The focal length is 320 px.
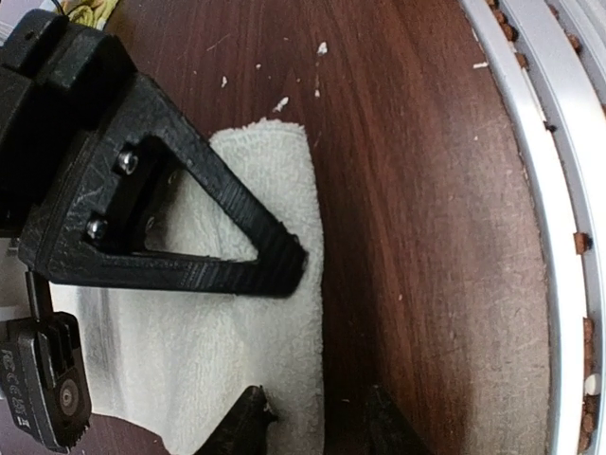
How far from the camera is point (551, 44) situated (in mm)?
89

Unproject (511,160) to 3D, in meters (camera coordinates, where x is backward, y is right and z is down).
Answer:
(-0.094, 0.070, -0.027)

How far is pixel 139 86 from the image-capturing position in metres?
0.072

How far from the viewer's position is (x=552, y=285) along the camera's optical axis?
0.084 m

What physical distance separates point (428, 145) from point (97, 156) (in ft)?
0.347

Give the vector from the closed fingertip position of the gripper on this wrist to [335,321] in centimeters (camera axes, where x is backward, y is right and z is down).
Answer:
(-1.7, 0.8, -2.3)

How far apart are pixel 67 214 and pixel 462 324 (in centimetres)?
12.2

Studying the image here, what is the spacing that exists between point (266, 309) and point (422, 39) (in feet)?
0.405

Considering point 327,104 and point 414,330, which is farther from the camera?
point 327,104

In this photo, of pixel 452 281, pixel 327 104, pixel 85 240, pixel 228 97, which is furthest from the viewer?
pixel 228 97

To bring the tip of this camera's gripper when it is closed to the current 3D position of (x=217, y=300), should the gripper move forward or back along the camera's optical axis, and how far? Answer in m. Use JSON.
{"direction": "forward", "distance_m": 0.018}

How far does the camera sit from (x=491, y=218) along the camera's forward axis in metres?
0.095

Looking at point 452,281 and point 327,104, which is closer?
point 452,281

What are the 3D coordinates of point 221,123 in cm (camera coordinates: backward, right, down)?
(-14.2, -4.3, -5.4)

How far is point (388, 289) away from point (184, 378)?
3.45 inches

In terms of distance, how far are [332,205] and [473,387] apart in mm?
82

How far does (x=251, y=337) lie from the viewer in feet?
0.339

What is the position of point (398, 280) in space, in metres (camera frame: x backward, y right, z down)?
(-0.104, 0.029, 0.015)

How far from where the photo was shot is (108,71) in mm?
63

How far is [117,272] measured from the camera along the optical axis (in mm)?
76

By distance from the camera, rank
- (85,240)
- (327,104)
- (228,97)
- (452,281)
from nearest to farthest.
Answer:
(85,240) < (452,281) < (327,104) < (228,97)

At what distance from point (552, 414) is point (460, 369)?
0.041 m

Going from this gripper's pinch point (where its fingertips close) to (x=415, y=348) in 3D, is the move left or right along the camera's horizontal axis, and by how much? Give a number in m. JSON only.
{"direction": "right", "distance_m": 0.034}

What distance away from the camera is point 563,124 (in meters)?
0.087

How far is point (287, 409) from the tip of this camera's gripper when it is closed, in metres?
0.010

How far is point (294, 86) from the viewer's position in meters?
0.129
